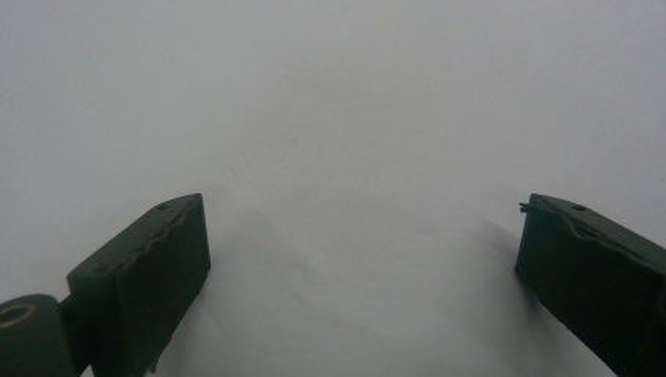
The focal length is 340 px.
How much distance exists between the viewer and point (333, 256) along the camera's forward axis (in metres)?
0.101

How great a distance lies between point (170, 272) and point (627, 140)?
14.9 cm

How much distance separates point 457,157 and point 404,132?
2.0 cm

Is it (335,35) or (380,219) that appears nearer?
(380,219)

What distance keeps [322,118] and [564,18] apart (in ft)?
0.390

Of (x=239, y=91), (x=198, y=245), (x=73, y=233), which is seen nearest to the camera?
(x=198, y=245)

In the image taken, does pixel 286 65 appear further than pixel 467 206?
Yes

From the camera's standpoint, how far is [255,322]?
93 mm

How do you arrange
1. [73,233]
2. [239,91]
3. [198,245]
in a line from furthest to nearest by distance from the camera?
[239,91]
[73,233]
[198,245]

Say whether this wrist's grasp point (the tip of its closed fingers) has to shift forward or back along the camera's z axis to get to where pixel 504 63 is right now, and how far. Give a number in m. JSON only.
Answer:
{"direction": "forward", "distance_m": 0.023}

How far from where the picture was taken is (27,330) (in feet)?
0.155

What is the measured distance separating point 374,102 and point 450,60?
0.126 feet

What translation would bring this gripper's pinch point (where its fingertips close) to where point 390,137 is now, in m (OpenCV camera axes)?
(0.011, -0.024, 0.007)

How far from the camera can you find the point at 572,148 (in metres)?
0.117

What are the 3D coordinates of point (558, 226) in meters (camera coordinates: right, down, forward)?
(0.049, 0.008, 0.073)

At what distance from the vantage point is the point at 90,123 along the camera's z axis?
0.123m

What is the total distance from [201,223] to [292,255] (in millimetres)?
29

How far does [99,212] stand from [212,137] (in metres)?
0.042

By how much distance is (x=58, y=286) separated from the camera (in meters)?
0.096

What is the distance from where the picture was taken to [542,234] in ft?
0.253

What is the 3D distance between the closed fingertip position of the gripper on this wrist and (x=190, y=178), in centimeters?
5.6

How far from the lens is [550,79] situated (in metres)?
0.132

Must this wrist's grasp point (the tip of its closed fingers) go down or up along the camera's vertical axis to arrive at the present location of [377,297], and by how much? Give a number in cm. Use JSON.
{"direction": "down", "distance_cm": 2.4}

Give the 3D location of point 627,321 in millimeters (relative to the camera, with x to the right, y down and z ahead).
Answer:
(53, 24, 61)

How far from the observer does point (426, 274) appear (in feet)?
0.322

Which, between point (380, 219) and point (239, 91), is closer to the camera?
point (380, 219)

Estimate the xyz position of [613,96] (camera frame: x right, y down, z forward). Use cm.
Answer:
(10.6, -3.4, 12.8)
